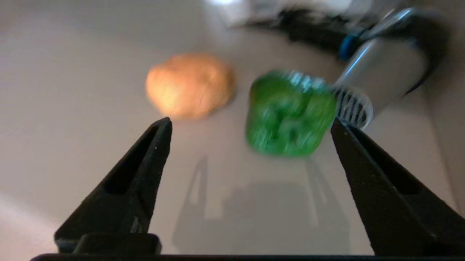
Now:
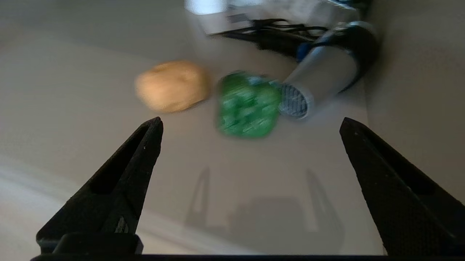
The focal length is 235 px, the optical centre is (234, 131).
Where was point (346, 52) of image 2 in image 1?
[409, 47]
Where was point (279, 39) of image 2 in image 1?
[314, 32]
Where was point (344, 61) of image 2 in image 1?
[408, 58]
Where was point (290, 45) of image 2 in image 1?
[327, 39]
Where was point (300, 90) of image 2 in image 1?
[357, 94]
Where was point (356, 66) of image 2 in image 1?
[423, 64]
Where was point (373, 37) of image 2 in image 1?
[442, 29]
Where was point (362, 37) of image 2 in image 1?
[429, 28]
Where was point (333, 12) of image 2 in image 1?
[376, 2]
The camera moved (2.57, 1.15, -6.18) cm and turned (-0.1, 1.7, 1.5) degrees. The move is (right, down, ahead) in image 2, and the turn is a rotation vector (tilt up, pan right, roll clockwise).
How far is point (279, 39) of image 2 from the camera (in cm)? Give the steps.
In image 1: (314, 32)
Lens distortion: small
Corrected for the turn = (314, 32) rotated by (0.1, -1.7, -1.5) degrees = (304, 30)
Parallax in x = 304 - 279 = 25 px
Pixels from centre = 304 - 234 = 70 px
Depth = (focal length · move right - pixels from centre · move ahead) / parallax = (235 · 2.57 - 70 · (-6.18)) / 25 = (603.95 - (-432.6)) / 25 = 1036.55 / 25 = 41.5 cm
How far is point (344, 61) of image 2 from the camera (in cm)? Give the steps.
In image 1: (408, 58)
Lens distortion: small
Corrected for the turn = (408, 58) rotated by (0.1, -1.7, -1.5) degrees = (396, 55)
Parallax in x = 396 - 344 = 52 px
Pixels from centre = 396 - 234 = 162 px
Depth = (focal length · move right - pixels from centre · move ahead) / parallax = (235 · 2.57 - 162 · (-6.18)) / 52 = (603.95 - (-1001.16)) / 52 = 1605.11 / 52 = 30.9 cm
